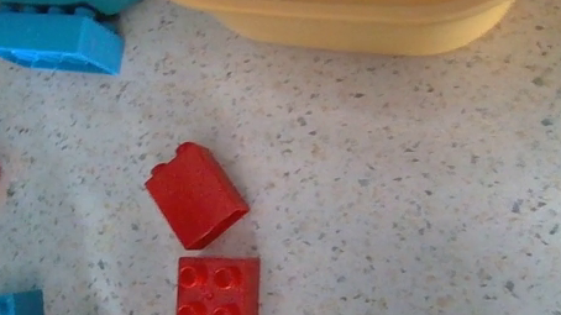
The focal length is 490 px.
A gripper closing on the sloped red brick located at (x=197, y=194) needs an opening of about 0.03 m.
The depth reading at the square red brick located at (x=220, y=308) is 0.20 m.
